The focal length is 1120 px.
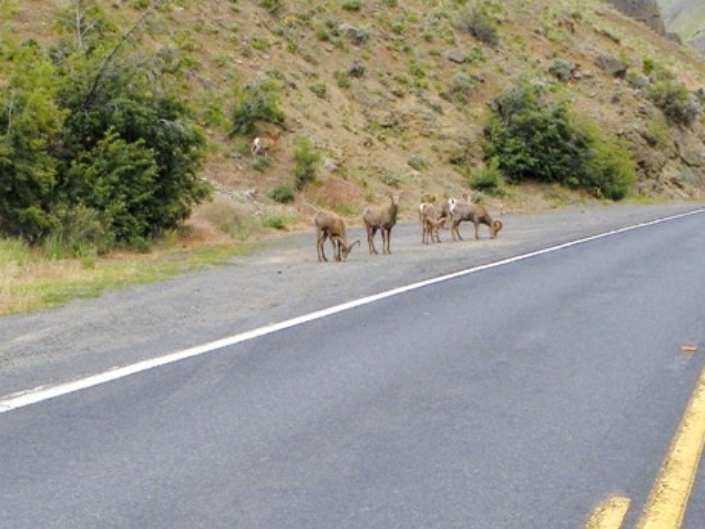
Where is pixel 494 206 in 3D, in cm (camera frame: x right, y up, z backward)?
(535, 221, -4224)

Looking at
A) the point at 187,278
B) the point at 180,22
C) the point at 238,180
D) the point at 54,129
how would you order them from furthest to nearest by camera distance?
the point at 180,22 → the point at 238,180 → the point at 54,129 → the point at 187,278

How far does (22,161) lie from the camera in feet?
68.5

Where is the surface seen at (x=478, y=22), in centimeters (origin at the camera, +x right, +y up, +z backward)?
(631, 1209, -5550)

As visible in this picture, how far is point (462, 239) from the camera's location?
26.3 meters

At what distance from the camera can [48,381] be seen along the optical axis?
28.6 feet

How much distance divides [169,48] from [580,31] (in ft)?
121

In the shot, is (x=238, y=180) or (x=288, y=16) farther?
(x=288, y=16)

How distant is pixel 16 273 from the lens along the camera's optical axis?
667 inches

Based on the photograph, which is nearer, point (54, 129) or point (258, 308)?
point (258, 308)

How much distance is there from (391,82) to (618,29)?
118ft

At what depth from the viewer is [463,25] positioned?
55.4 m

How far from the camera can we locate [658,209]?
140ft

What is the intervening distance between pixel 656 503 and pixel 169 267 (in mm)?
13777

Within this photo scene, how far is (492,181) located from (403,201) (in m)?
7.02

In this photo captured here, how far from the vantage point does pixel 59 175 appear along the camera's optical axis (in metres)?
22.3

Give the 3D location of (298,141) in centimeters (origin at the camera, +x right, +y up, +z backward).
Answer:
(-181, 410, -3717)

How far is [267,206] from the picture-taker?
32.5 meters

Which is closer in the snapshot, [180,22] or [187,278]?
[187,278]

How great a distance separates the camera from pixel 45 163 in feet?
70.1

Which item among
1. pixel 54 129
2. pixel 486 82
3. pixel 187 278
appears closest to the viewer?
pixel 187 278

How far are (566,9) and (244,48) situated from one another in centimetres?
3242

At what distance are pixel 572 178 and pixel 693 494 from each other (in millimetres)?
42940
